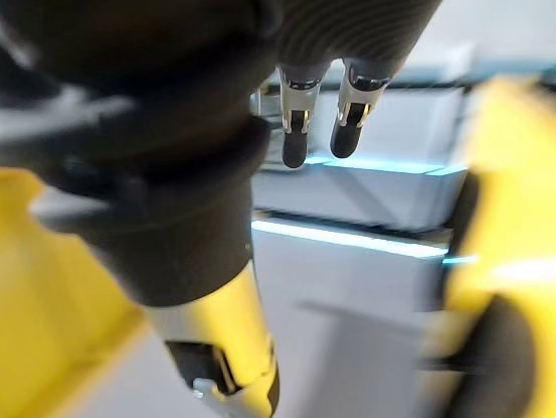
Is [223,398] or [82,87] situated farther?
[223,398]

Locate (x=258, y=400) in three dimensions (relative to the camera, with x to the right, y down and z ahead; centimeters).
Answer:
(-0.6, 6.1, 9.7)

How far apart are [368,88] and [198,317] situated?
0.117 meters

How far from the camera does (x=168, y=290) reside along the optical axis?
0.065m

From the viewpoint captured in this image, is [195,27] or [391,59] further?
[391,59]

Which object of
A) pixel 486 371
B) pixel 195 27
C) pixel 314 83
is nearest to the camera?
pixel 195 27

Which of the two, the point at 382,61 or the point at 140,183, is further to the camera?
the point at 382,61

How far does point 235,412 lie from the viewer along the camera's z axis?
0.096 meters

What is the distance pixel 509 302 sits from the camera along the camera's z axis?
8.88 inches

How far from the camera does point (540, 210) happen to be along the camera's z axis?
0.313m

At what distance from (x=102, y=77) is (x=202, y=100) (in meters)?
0.015

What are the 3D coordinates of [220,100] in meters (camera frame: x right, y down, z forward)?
(-0.010, -0.019, 0.052)

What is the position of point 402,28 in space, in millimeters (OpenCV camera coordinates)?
(30, -43, 74)

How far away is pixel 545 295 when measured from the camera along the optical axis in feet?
0.828

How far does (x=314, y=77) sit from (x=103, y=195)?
0.080 metres

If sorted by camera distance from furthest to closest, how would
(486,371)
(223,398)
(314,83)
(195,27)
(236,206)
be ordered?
(486,371), (314,83), (223,398), (236,206), (195,27)

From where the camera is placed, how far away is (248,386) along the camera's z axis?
90mm

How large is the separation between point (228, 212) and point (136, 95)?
1.11 inches

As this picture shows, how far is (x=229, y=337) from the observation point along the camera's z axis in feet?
0.249

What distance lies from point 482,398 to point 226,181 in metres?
0.265

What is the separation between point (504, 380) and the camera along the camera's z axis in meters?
0.201

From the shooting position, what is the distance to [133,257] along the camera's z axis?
0.060m
